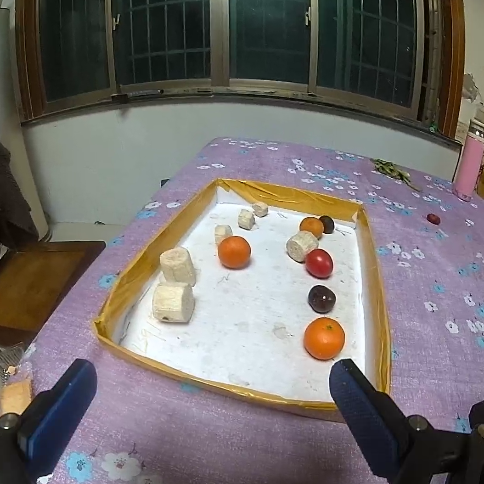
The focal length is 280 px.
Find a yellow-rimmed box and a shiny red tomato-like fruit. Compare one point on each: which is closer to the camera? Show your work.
Yellow-rimmed box: pixel (253, 359), depth ≈ 21.8 cm
Shiny red tomato-like fruit: pixel (319, 264), depth ≈ 27.9 cm
Compare the depths: 21.8 < 27.9
Closer: yellow-rimmed box
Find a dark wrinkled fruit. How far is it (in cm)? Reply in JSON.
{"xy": [322, 299], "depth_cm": 24.5}
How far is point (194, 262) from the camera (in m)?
0.314
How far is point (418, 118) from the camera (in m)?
1.046
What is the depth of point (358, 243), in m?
0.339
